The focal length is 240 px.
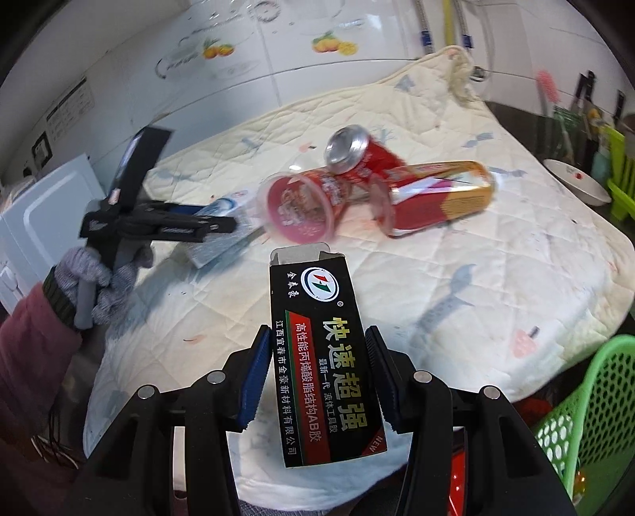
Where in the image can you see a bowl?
(576, 185)

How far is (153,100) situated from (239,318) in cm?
50.5

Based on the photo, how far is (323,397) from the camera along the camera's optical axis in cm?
9.1

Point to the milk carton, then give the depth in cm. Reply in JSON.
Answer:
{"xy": [224, 238], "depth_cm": 26.8}

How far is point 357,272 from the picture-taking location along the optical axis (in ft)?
0.756

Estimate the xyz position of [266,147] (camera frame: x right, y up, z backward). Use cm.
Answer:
(-10.0, 24.8, -44.4)

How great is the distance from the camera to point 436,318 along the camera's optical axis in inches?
6.82

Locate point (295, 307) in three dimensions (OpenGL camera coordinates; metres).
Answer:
(-0.010, -0.018, -0.118)

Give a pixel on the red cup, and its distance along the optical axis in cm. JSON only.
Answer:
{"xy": [296, 208], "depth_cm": 29.1}

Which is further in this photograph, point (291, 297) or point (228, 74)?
point (228, 74)

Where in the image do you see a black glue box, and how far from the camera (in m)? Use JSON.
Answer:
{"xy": [322, 357], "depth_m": 0.102}

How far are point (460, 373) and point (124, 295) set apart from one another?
0.311 m

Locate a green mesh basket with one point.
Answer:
(591, 401)

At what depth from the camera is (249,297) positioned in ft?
0.768

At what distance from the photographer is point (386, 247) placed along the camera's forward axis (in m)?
0.247

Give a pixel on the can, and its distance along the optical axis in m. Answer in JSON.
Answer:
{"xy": [357, 153], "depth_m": 0.231}

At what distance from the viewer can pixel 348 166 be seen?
0.242 meters

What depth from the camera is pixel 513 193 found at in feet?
0.892

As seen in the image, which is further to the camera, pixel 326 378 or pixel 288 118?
pixel 288 118

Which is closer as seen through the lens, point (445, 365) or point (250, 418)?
point (250, 418)

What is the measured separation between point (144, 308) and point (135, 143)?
203mm

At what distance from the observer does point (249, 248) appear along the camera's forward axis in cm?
29.7

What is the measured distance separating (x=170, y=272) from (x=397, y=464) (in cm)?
33.7
